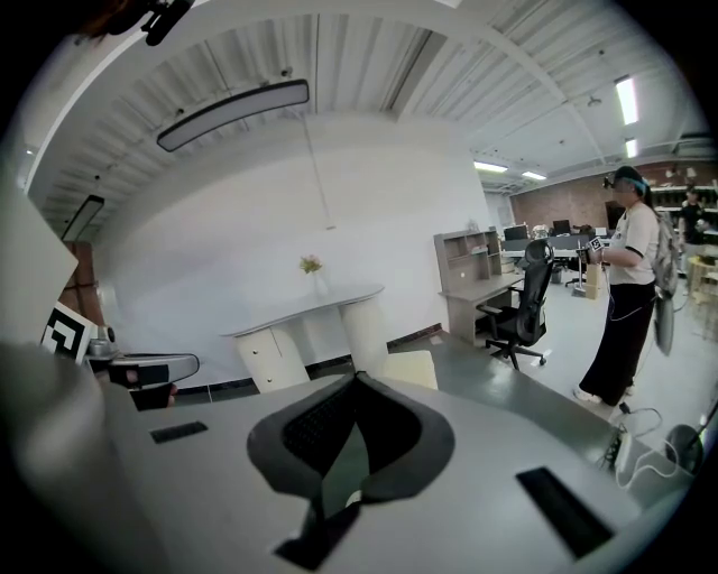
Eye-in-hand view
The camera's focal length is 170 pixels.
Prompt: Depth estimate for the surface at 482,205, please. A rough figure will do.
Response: 165 cm.

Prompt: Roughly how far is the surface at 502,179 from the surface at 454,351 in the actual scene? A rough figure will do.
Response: 500 cm.

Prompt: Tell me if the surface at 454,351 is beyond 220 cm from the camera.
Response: No.

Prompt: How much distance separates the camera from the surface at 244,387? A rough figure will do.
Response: 137 cm.

